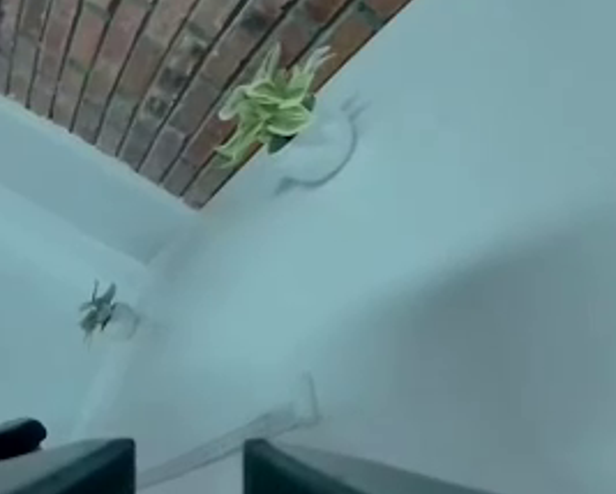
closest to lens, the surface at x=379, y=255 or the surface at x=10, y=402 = The surface at x=379, y=255
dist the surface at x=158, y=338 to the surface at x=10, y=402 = 416 mm
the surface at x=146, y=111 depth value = 601 mm
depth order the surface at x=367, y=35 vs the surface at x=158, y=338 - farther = The surface at x=367, y=35
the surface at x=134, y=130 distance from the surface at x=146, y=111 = 56 mm
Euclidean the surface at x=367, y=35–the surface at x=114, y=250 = 591 mm
